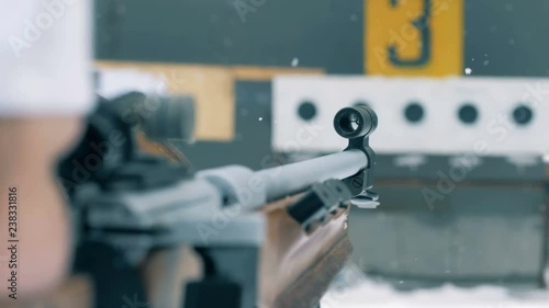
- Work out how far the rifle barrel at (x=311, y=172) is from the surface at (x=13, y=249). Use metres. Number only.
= 0.292
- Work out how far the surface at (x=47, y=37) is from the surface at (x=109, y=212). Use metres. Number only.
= 0.706
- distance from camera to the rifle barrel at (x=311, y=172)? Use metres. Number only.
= 0.885
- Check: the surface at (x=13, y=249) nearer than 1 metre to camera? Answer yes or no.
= Yes.
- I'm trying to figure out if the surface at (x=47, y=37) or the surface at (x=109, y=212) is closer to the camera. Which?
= surface at (x=109, y=212)
